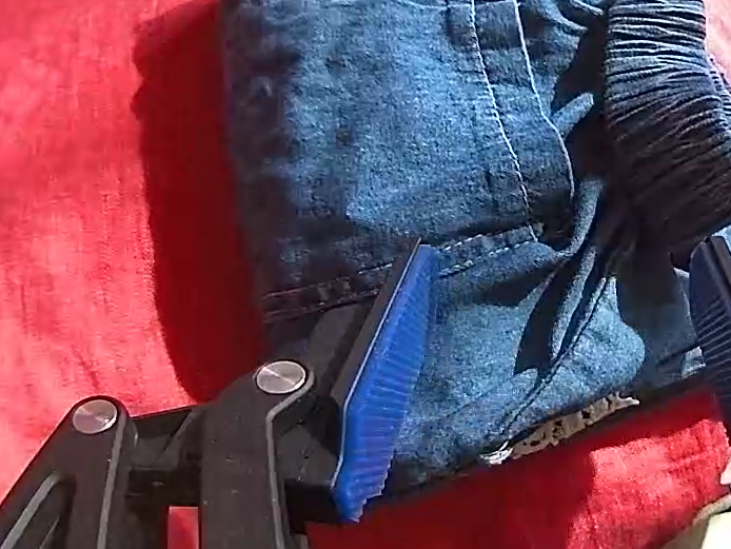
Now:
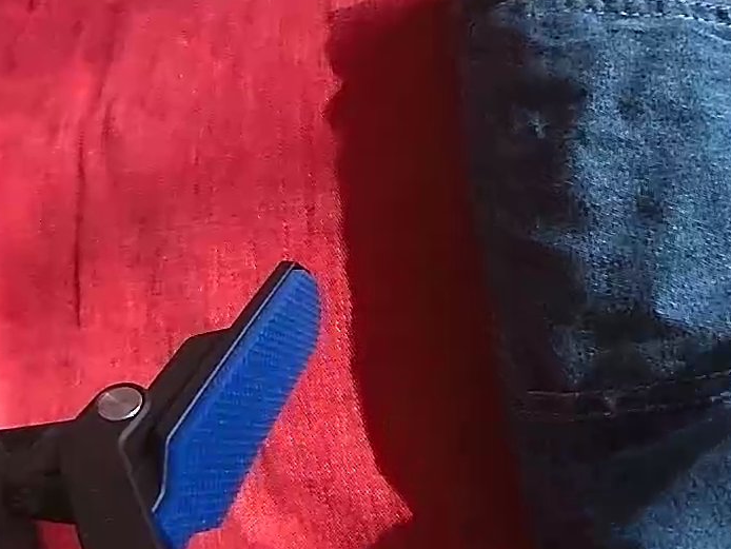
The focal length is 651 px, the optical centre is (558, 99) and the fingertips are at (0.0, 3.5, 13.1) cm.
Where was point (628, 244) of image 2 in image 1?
[327, 166]
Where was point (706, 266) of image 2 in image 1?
[389, 178]
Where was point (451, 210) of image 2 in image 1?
[228, 169]
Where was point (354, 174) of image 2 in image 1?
[153, 149]
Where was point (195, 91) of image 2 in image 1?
[35, 99]
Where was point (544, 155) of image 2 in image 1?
[271, 108]
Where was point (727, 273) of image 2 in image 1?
[407, 183]
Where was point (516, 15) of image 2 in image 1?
[256, 5]
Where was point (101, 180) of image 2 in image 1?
out of view
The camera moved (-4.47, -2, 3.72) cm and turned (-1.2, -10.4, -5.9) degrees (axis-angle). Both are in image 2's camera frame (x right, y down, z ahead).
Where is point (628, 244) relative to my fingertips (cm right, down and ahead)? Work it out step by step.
Match in image 1: (327, 166)
Lens distortion: too large to triangulate
Estimated depth ≈ 12.8 cm
Right of the camera = (x − centre x) × depth / focal length = (628 − 558) × 12.8 / 651 = 1.4 cm
Down from the camera = (y − centre y) × depth / focal length = (244 − 99) × 12.8 / 651 = 2.9 cm
From the fingertips = (right, down, depth) − fingertips = (1.4, 2.9, 12.8) − (0.0, 3.5, 13.1) = (1.4, -0.6, -0.3) cm
Would closing now pinch that exact spot? yes
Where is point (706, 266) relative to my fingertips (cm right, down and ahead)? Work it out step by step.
Match in image 1: (389, 178)
Lens distortion: small
Corrected for the turn = (389, 178) rotated by (1.2, 10.4, 5.9) degrees = (505, 151)
Parallax in x = 505 − 706 = -201 px
Pixels from centre = 505 − 558 = -53 px
Depth = (focal length × move right − pixels from centre × move ahead) / parallax = (651 × (-4.47) − (-53) × 3.72) / (-201) = (-2909.97 − (-197.16)) / (-201) = -2712.81 / (-201) = 13.5 cm
Right of the camera ≈ 3.2 cm
Down from the camera ≈ 3.6 cm
From the fingertips = (right, down, depth) − fingertips = (3.2, 3.6, 13.5) − (0.0, 3.5, 13.1) = (3.2, 0.1, 0.4) cm
Would closing now pinch that exact spot? maybe
